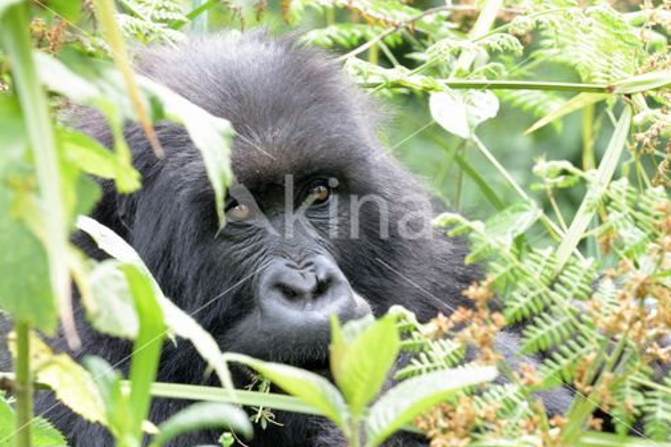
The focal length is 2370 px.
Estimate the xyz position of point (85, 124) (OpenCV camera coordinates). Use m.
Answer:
(-0.62, -0.25, 5.86)

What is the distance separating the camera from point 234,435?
5209 millimetres

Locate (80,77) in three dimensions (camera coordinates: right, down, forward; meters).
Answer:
(-0.26, -0.15, 2.41)

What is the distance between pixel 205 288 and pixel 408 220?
0.68m

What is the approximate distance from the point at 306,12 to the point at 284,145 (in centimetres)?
415

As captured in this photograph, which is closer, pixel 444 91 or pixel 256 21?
pixel 444 91

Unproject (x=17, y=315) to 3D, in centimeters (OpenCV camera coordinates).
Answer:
(-31, 9, 234)

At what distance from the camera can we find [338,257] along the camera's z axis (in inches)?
222

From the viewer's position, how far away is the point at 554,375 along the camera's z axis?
10.2ft

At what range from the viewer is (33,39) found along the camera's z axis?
4.13 metres

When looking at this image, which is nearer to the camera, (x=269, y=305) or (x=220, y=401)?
(x=220, y=401)

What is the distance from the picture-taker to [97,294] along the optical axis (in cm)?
249

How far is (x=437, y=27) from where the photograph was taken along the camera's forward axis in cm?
685

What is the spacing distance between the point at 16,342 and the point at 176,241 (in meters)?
2.94

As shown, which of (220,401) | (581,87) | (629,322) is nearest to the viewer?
(629,322)

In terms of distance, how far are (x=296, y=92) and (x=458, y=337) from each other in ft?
8.59

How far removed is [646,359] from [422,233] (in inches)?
119

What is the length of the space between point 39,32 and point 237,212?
1587 mm

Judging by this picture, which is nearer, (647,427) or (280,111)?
(647,427)

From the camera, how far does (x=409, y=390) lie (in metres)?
2.65

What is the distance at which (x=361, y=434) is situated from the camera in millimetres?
5265

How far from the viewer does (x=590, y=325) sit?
324 centimetres

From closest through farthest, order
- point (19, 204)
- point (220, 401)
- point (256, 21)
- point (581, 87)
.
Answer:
point (19, 204) < point (220, 401) < point (581, 87) < point (256, 21)
